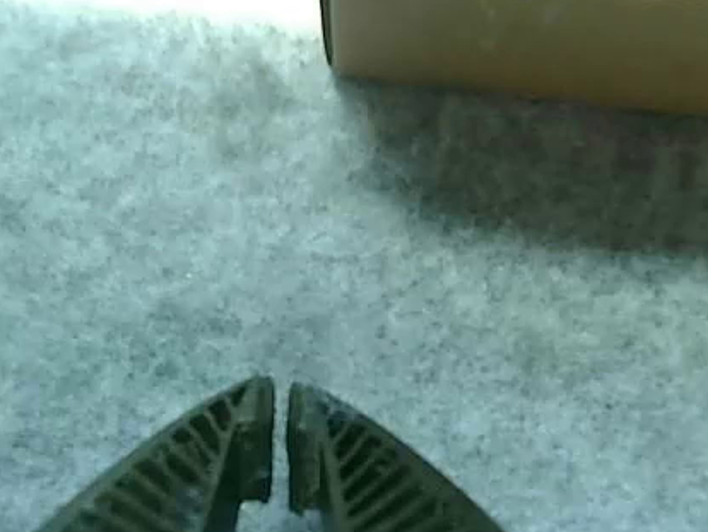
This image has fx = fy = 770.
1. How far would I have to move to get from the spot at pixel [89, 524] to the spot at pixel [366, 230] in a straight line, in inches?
Estimated: 2.8 in.
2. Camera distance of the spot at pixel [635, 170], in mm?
Roughly 147 mm.
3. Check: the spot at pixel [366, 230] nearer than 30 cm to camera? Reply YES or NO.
YES
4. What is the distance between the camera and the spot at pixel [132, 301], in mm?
140 mm or so.
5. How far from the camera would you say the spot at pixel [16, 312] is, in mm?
It's about 139 mm away.
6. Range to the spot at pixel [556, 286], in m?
The camera is 0.142 m from the spot at pixel [556, 286].
